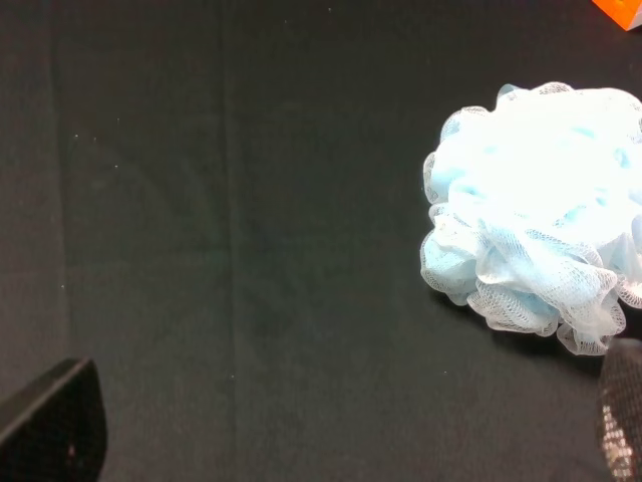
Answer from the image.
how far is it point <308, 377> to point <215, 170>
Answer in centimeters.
15.7 centimeters

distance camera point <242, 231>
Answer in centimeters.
38.9 centimeters

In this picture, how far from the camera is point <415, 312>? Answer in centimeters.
36.5 centimeters

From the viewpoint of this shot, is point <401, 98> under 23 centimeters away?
no

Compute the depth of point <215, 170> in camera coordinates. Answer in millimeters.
412 millimeters

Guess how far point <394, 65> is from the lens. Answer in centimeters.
47.1 centimeters

